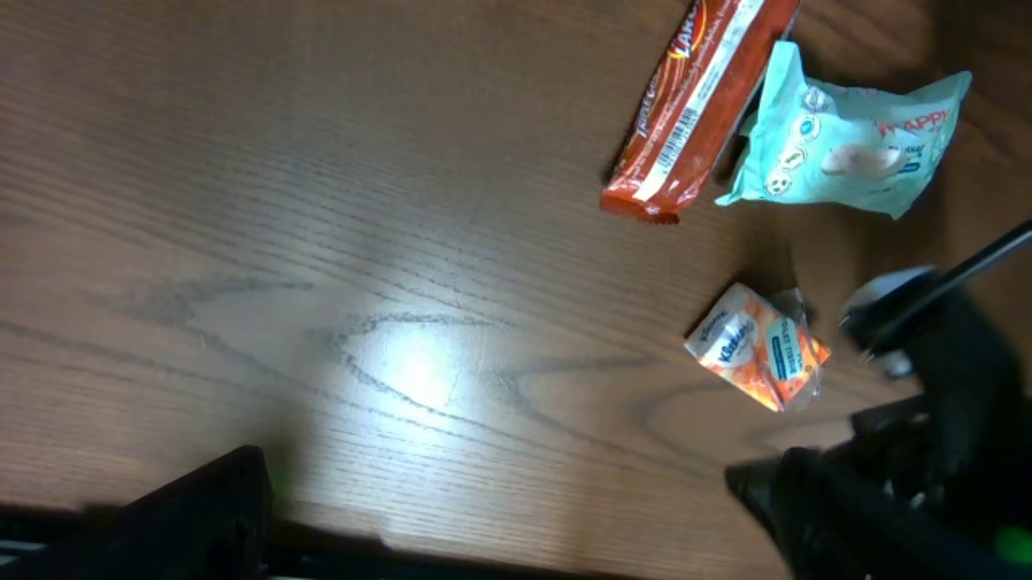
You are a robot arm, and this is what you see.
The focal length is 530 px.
[request] To move the small orange packet at pixel (747, 340) away from the middle of the image, do I slide it left or right?
[reply] Right.
[request] Say someone nudges the small orange packet at pixel (747, 340) straight toward the middle of the picture. Would it slide right or left?
[reply] Left.
